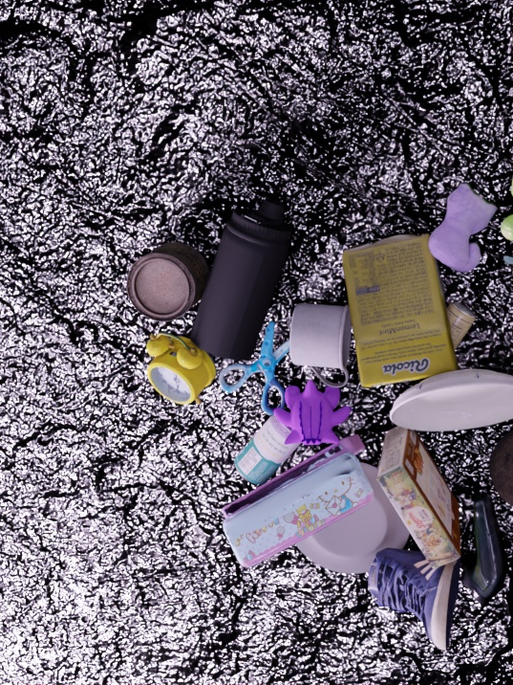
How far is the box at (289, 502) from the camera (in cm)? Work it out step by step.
Edges: (228, 543), (360, 468)
True span across the view ≈ 20.5 cm
Span in the image = √((360 - 228)² + (543 - 468)²) = 152 px
Focal length ≈ 880 px
Distance from the camera = focal length × true span / span in the image = 880 × 20.5 / 152 = 118.7 cm
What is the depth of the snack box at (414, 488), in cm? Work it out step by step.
Edges: (385, 436), (457, 559)
True span across the view ≈ 18.5 cm
Span in the image = √((457 - 385)² + (559 - 436)²) = 143 px
Distance from the camera = focal length × true span / span in the image = 880 × 18.5 / 143 = 113.8 cm
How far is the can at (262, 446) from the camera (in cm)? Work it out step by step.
Edges: (288, 428), (243, 478)
True span across the view ≈ 9.2 cm
Span in the image = √((288 - 243)² + (478 - 428)²) = 67 px
Distance from the camera = focal length × true span / span in the image = 880 × 9.2 / 67 = 120.8 cm
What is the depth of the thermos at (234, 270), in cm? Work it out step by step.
Edges: (270, 199), (217, 357)
True span across the view ≈ 21.1 cm
Span in the image = √((270 - 217)² + (357 - 199)²) = 167 px
Distance from the camera = focal length × true span / span in the image = 880 × 21.1 / 167 = 111.2 cm
